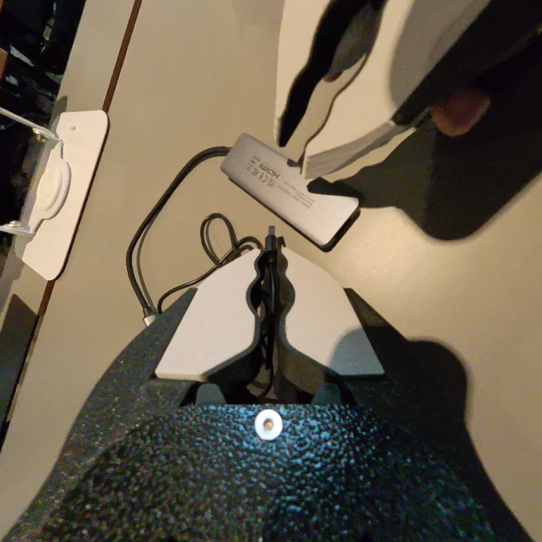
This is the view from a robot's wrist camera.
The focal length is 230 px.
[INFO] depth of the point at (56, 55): 1.384 m
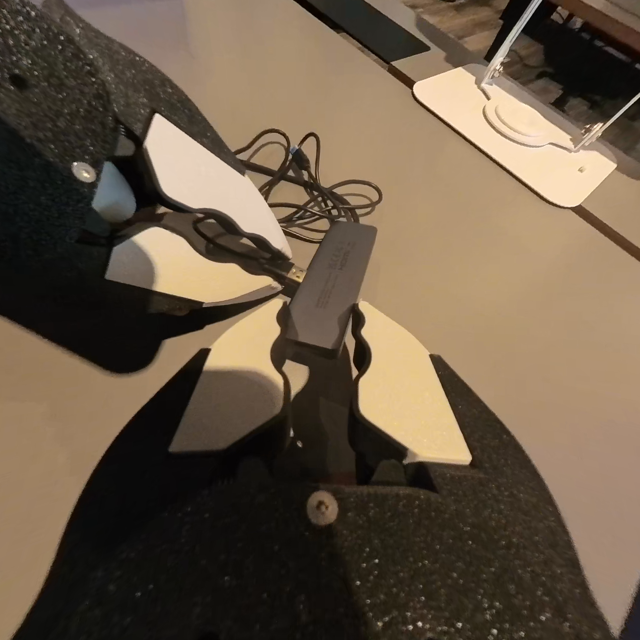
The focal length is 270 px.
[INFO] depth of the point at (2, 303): 0.150 m
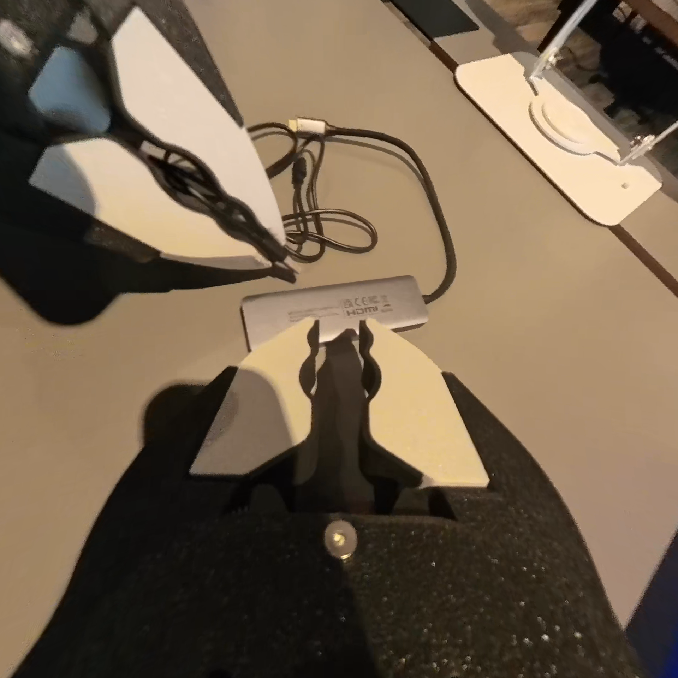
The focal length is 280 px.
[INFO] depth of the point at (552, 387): 0.192 m
